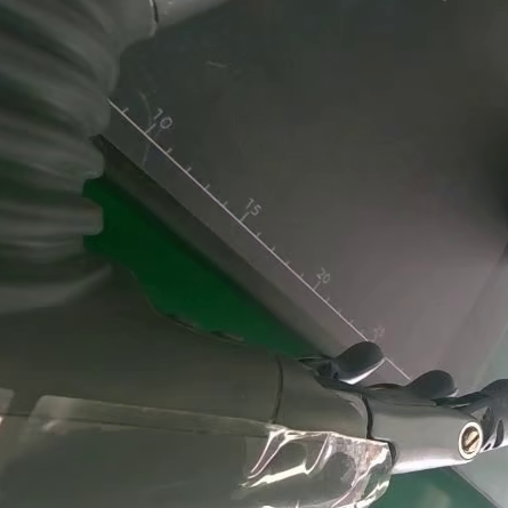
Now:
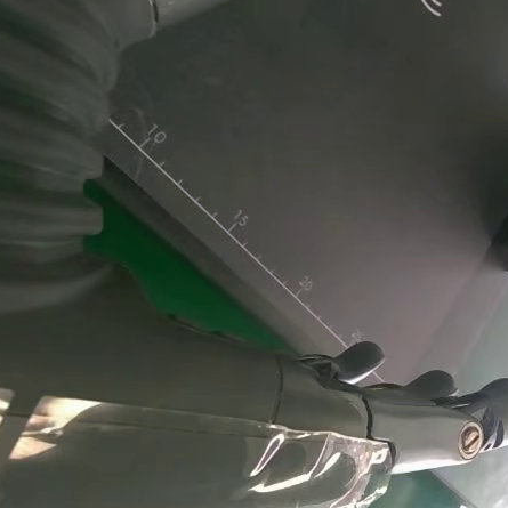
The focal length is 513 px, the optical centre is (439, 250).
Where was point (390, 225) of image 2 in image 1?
[408, 215]
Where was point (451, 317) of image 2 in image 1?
[476, 313]
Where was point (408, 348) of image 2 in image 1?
[434, 346]
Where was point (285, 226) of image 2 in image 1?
[300, 215]
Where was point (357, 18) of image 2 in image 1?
[362, 0]
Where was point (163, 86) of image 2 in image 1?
[167, 67]
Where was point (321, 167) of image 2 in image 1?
[333, 153]
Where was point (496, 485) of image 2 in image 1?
out of view
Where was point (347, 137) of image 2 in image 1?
[359, 122]
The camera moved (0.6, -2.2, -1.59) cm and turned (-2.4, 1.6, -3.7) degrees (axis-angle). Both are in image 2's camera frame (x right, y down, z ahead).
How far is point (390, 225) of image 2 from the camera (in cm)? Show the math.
Same point in image 1: (408, 215)
Lens distortion: small
Corrected for the turn = (408, 215) rotated by (2.4, -1.6, 3.7) degrees = (396, 191)
Disparity in y = 191 − 225 = -34 px
Pixels from centre = 191 − 250 = -59 px
Depth = (focal length × move down − pixels from centre × move ahead) ÷ disparity = (513 × (-2.2) − (-59) × (-1.59)) ÷ (-34) = (-1128.6 − 93.81) ÷ (-34) = -1222.41 ÷ (-34) = 36.0 cm
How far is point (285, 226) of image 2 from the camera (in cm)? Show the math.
Same point in image 1: (300, 215)
Lens distortion: small
Corrected for the turn = (300, 215) rotated by (2.4, -1.6, 3.7) degrees = (287, 183)
Disparity in y = 183 − 226 = -43 px
Pixels from centre = 183 − 250 = -67 px
Depth = (focal length × move down − pixels from centre × move ahead) ÷ disparity = (513 × (-2.2) − (-67) × (-1.59)) ÷ (-43) = (-1128.6 − 106.53) ÷ (-43) = -1235.13 ÷ (-43) = 28.7 cm
